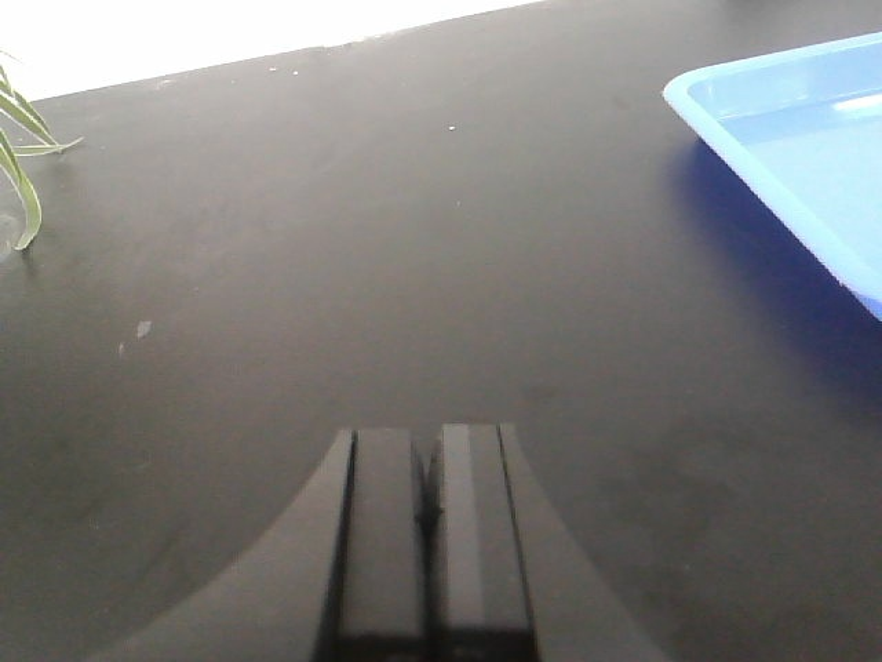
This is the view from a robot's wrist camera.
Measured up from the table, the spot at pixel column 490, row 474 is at 136 mm.
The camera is 215 mm above the table.
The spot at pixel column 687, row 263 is 0 mm above the table.
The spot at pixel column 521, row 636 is 144 mm above the table.
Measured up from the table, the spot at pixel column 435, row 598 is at 142 mm.
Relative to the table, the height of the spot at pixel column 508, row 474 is 135 mm.
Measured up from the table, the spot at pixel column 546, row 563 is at 141 mm.
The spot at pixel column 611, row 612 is 144 mm above the table.
